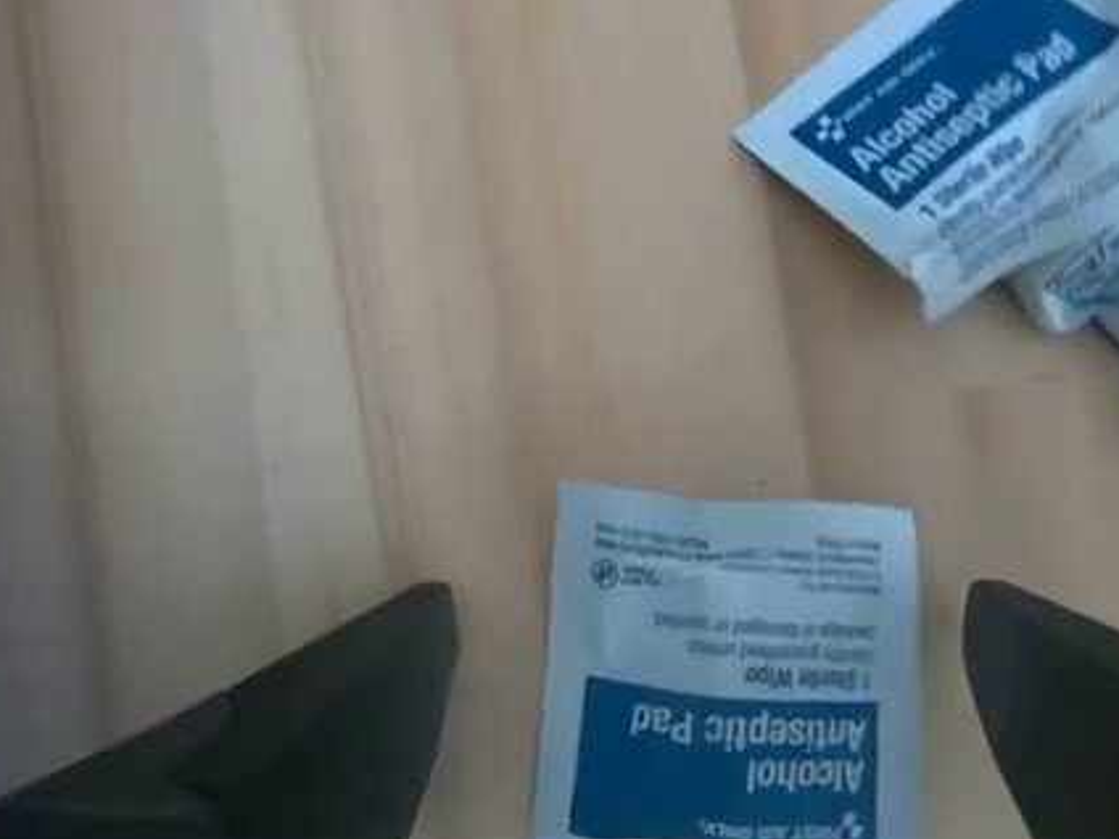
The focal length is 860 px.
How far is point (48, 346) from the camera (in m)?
0.105
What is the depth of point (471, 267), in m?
0.107
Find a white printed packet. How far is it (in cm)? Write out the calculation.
Position in the image: (732, 700)
Edges: (547, 680), (918, 709)
Apparent size = √((918 − 547)² + (709 − 680)²) = 372 px
Actual size ≈ 4.8 cm
Distance = focal length × actual size / apparent size = 860 × 4.8 / 372 = 11.1 cm
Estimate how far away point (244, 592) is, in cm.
10.7
